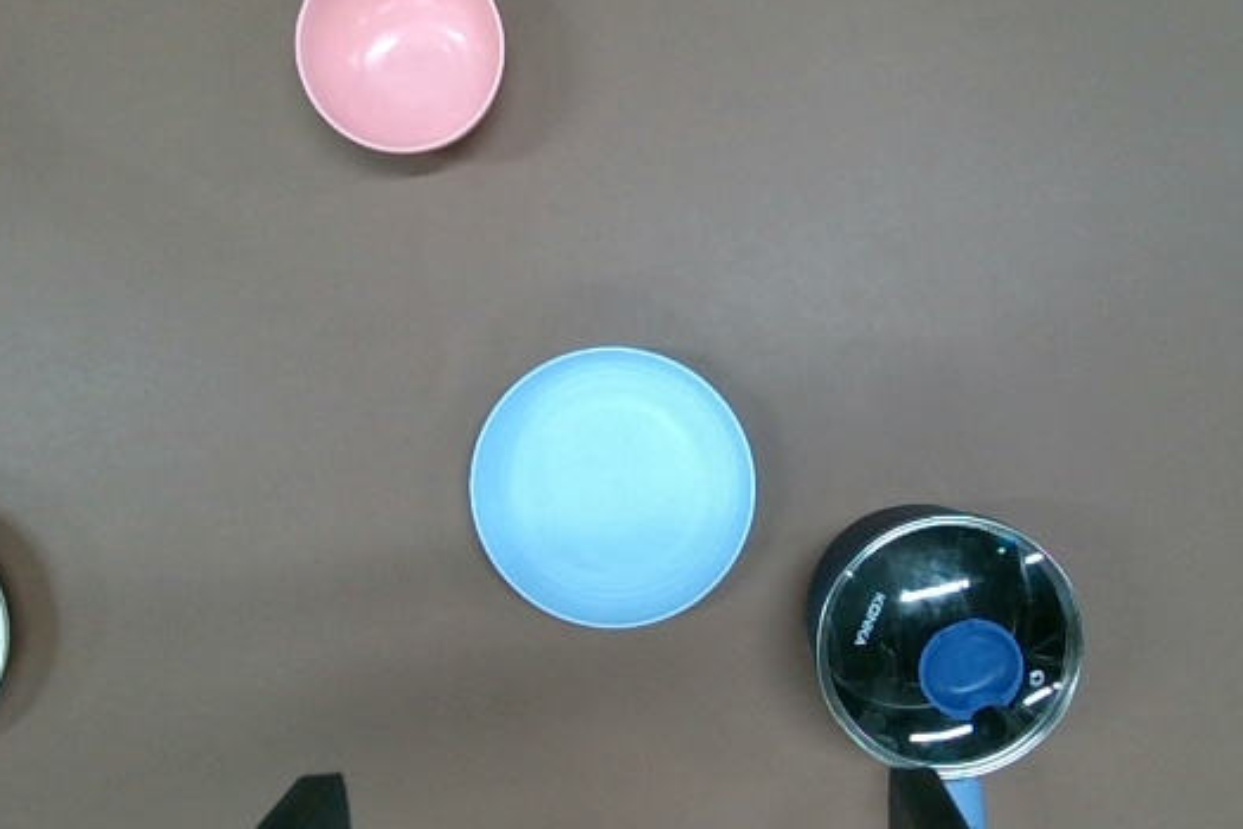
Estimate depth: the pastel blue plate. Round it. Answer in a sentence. The pastel blue plate sits about 0.66 meters away.
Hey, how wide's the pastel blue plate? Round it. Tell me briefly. Roughly 0.20 meters.
